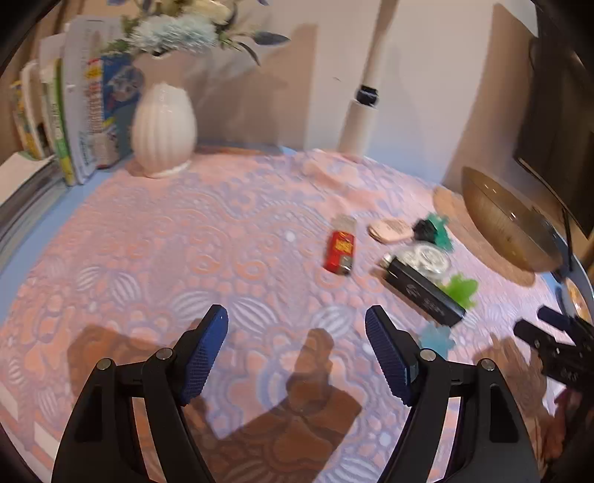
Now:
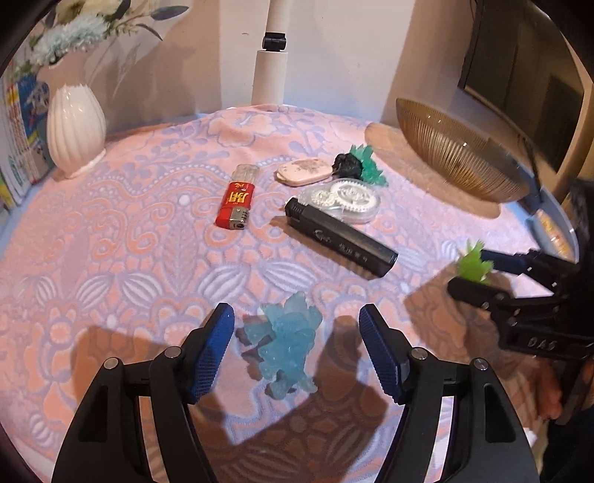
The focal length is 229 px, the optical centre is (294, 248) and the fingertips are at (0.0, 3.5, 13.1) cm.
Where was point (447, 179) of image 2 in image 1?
[496, 248]
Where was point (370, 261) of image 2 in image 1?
[446, 315]
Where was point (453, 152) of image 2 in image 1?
[503, 222]
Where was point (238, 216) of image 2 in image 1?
[345, 263]
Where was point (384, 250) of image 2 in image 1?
[457, 307]
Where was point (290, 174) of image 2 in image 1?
[382, 232]
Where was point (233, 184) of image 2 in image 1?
[337, 232]
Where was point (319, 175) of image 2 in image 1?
[404, 236]
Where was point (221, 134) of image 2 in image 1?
[315, 177]
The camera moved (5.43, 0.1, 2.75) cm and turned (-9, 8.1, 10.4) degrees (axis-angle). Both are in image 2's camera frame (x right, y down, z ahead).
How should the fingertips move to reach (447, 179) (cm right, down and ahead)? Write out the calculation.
Match in image 1: (496, 248)
Lens distortion: too large to triangulate
Depth by eye ≈ 24.7 cm
Right of the camera ≈ 20.5 cm
Down from the camera ≈ -9.3 cm
From the fingertips = (right, down, depth) - fingertips = (20.5, -9.3, 24.7) - (0.0, 3.5, 13.1) = (20.5, -12.8, 11.6) cm
If I closed now, would that point be between the fingertips? no
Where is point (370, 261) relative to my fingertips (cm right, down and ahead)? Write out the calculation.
Match in image 1: (446, 315)
Lens distortion: too large to triangulate
Depth by eye ≈ 14.0 cm
Right of the camera ≈ 4.8 cm
Down from the camera ≈ 0.8 cm
From the fingertips = (right, down, depth) - fingertips = (4.8, 0.8, 14.0) - (0.0, 3.5, 13.1) = (4.8, -2.7, 0.9) cm
If I closed now, would that point be between the fingertips? no
